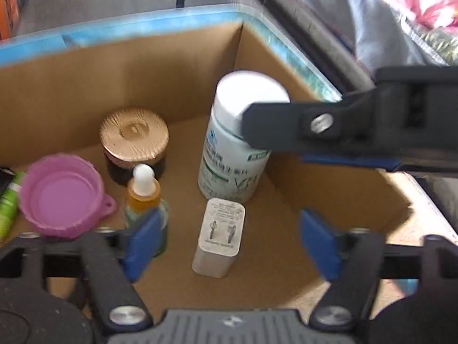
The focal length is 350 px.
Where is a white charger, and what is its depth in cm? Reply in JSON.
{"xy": [220, 236], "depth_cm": 22.3}
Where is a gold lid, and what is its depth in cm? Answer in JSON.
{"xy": [134, 141], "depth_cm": 27.1}
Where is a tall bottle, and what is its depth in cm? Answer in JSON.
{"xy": [230, 159], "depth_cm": 24.8}
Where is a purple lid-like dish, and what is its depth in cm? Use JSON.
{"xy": [62, 195], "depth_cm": 26.0}
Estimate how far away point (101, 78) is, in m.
0.27
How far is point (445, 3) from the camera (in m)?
0.54
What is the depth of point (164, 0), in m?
1.47
